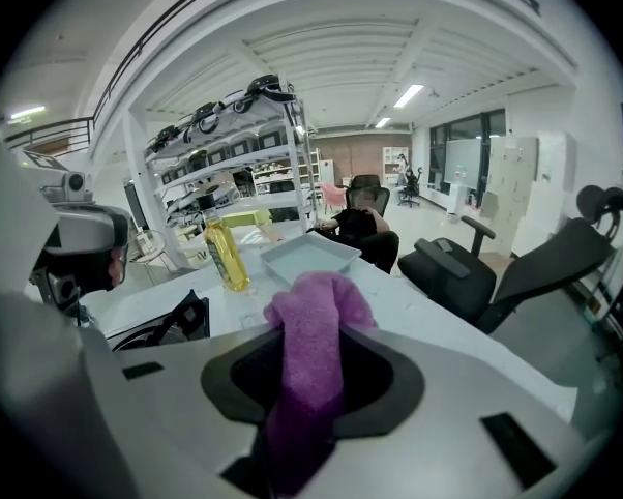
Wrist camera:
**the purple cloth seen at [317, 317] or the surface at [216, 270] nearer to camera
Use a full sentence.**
Checking the purple cloth seen at [317, 317] against the surface at [216, 270], the one with less depth is the purple cloth seen at [317, 317].

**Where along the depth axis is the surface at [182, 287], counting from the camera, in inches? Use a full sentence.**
From where the picture was taken, the surface at [182, 287] is about 13.9 inches away.

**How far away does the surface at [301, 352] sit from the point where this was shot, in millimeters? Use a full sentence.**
Seen from the camera, the surface at [301, 352] lies at a depth of 75 millimeters.

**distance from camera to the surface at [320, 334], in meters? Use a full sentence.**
Measured from the camera, the surface at [320, 334] is 0.078 meters away.

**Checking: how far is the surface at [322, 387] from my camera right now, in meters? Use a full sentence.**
The surface at [322, 387] has a depth from the camera of 0.071 meters.

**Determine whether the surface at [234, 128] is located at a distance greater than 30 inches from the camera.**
yep

